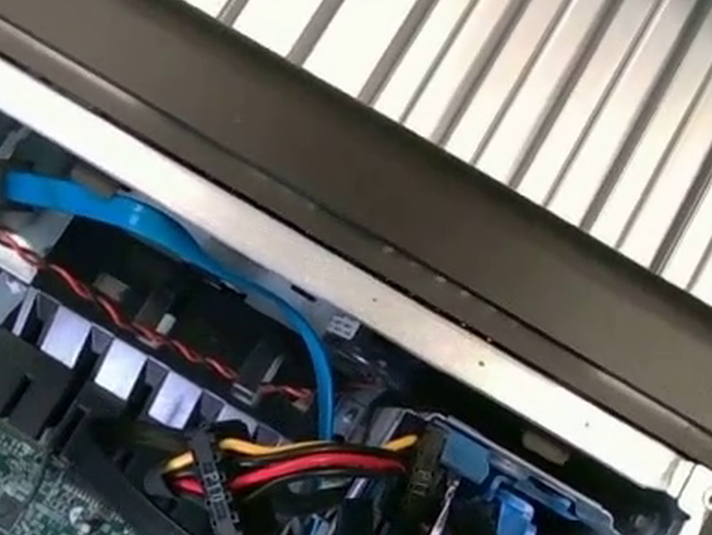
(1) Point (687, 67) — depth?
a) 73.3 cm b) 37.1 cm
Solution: b)
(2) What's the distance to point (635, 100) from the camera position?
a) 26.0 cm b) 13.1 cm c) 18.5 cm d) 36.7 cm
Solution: d)
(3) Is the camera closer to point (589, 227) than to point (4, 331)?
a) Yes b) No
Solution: b)
